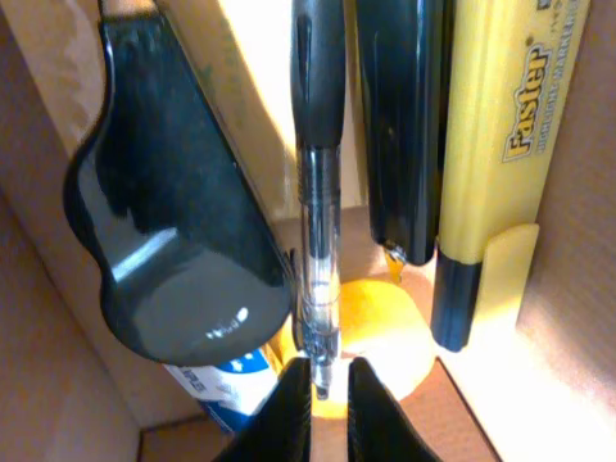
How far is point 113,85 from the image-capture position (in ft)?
0.245

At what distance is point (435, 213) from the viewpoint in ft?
0.336

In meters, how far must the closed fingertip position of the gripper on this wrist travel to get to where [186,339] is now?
0.036

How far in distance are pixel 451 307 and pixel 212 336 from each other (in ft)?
0.207

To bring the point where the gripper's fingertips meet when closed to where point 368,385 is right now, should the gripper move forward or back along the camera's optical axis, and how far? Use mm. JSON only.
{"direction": "back", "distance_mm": 18}

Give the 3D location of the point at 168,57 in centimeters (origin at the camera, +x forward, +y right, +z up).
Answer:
(7.4, -2.4, 3.0)

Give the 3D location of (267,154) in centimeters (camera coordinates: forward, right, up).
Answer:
(9.9, -0.9, 1.8)

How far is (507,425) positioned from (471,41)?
138 millimetres

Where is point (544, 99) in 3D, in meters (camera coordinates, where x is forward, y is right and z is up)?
(0.082, 0.048, 0.027)

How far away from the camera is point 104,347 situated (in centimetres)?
13.3

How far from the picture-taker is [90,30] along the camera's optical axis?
0.257 ft

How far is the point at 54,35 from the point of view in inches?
3.10

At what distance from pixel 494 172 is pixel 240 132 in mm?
56

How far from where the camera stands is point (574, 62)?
0.079 meters

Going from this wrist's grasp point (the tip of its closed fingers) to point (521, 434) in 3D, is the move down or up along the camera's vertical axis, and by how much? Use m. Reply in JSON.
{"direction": "down", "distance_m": 0.039}

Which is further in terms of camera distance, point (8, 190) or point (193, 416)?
point (193, 416)

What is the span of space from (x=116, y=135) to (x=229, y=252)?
0.034 meters

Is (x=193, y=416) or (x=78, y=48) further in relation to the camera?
(x=193, y=416)

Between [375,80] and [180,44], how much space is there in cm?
4.1

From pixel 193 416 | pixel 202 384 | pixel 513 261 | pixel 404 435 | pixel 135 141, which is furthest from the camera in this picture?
pixel 193 416

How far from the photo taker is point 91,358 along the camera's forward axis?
129 millimetres

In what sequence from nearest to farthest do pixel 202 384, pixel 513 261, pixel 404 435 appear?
1. pixel 404 435
2. pixel 513 261
3. pixel 202 384

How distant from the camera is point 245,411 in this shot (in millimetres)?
146

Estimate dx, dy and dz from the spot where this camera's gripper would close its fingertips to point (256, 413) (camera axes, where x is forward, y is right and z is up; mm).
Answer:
(-27, -12, 4)

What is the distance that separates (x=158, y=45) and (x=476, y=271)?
8.5 cm

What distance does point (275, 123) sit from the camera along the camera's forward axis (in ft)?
0.311

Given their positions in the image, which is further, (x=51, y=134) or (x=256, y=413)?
(x=51, y=134)
